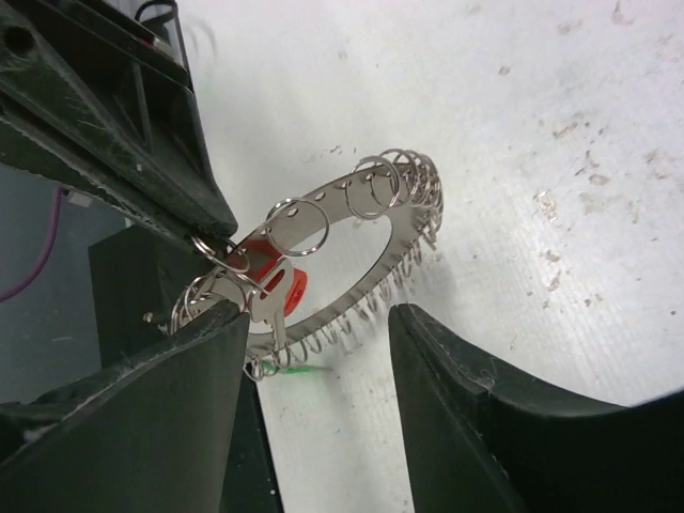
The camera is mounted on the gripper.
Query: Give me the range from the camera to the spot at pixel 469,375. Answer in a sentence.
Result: The distance between the lens and the spot at pixel 469,375 is 0.086 metres.
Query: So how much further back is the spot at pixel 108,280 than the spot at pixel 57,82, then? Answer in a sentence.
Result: Relative to the camera, the spot at pixel 108,280 is deeper than the spot at pixel 57,82 by 0.267 metres.
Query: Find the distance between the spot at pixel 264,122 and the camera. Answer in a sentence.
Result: The spot at pixel 264,122 is at a depth of 0.384 metres.
